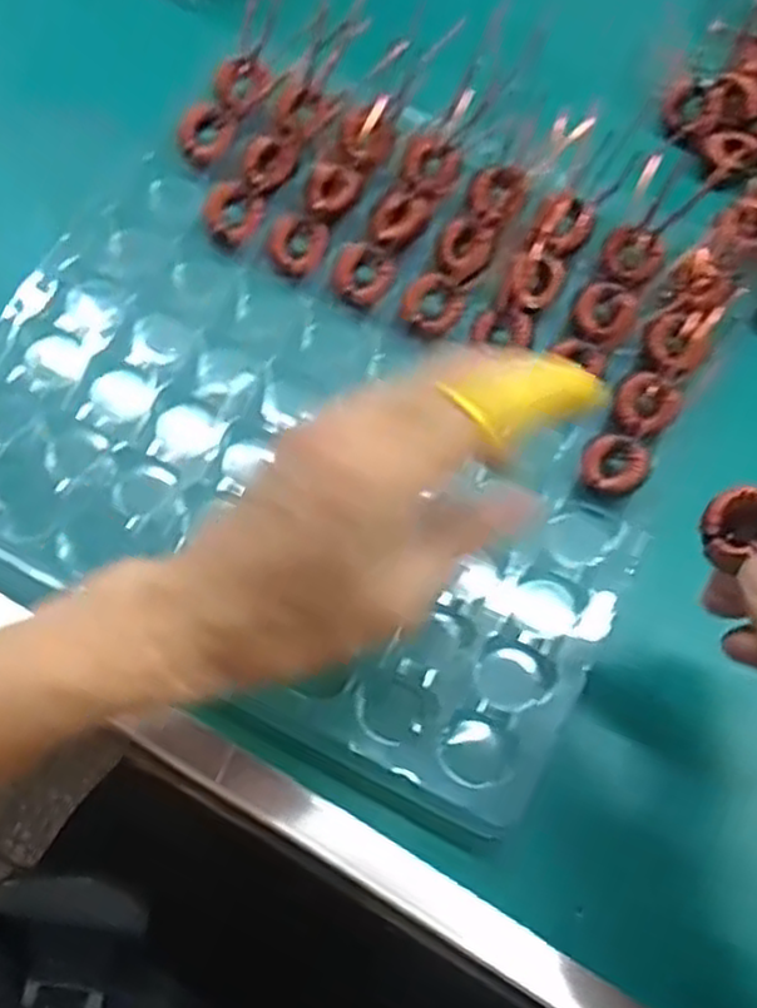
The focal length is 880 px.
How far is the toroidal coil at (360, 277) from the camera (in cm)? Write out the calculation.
Edge pixels: (377, 248), (347, 305)
Physical span: about 2.9 cm
Span in the image = sqrt((377 - 347)^2 + (305 - 248)^2) = 64 px
Distance = focal length * physical span / span in the image = 880 * 2.9 / 64 = 39.9 cm
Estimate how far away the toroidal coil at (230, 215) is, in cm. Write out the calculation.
Edge pixels: (248, 187), (213, 241)
Physical span: about 3.0 cm
Span in the image = sqrt((248 - 213)^2 + (241 - 187)^2) = 64 px
Distance = focal length * physical span / span in the image = 880 * 3.0 / 64 = 41.2 cm
